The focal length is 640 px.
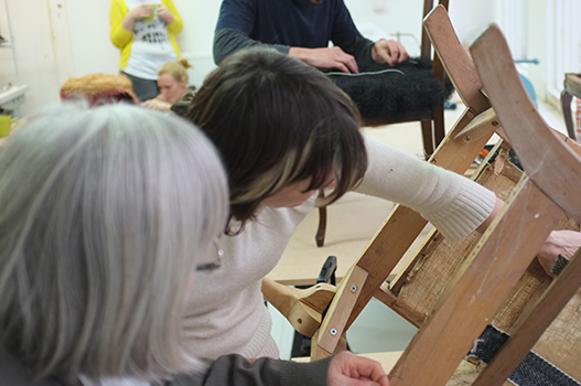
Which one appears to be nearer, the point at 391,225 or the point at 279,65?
the point at 279,65

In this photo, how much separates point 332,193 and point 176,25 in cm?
484

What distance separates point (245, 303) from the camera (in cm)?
112

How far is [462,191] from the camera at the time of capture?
41.6 inches

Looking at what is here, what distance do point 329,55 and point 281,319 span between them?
977mm

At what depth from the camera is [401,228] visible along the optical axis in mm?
1289

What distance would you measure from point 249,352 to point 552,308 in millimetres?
531

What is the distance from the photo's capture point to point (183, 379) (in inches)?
36.7

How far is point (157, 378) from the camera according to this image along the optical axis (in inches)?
25.0

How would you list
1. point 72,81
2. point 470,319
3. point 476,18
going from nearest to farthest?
point 470,319, point 72,81, point 476,18

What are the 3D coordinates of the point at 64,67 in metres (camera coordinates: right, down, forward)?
(-2.06, -1.15, 6.02)

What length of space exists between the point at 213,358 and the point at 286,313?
0.49 m

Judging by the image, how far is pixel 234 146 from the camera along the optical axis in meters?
0.80

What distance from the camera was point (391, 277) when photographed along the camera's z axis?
2094 millimetres

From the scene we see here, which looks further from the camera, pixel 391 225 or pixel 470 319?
pixel 391 225

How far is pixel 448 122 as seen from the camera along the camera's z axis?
14.8ft

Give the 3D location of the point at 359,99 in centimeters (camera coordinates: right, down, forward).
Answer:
(25, -33, 226)

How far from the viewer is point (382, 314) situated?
7.50 feet

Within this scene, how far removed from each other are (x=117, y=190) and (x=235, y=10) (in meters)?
2.05

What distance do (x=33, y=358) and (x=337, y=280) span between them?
179cm

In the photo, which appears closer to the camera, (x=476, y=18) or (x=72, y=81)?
(x=72, y=81)

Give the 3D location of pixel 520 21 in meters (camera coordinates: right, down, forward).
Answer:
(2.09, -1.56, 5.60)

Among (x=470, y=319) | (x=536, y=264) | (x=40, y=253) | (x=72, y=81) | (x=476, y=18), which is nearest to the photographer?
(x=40, y=253)
